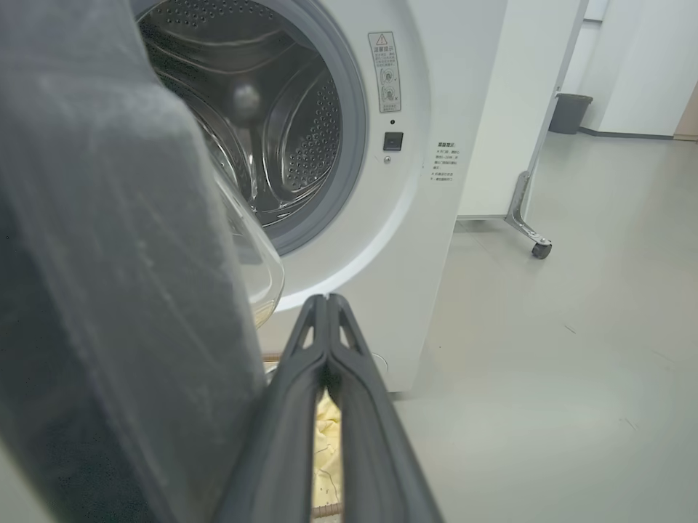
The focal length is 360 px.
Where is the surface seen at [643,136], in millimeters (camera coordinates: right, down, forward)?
(2476, -1059, 3077)

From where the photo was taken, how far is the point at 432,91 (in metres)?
0.372

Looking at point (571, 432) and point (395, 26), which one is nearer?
point (395, 26)

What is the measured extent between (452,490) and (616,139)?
3.497m

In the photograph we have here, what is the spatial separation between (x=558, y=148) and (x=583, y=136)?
0.706 metres

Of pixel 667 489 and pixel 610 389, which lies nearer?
pixel 667 489

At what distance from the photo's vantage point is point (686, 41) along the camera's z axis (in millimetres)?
2687

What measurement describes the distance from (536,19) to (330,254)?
951mm

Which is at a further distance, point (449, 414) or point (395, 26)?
point (449, 414)

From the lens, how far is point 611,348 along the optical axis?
32.44 inches

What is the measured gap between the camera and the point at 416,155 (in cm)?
41.5

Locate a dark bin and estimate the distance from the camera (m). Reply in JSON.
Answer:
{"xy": [567, 113], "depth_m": 3.198}

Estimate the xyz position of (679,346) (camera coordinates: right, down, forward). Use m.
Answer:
(0.753, 0.195, 0.844)

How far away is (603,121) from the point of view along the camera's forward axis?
120.44 inches

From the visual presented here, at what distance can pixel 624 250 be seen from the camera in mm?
1252

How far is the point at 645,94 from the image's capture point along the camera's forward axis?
2.923m

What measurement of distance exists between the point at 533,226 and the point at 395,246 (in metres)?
1.110

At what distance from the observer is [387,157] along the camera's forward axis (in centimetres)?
41.7
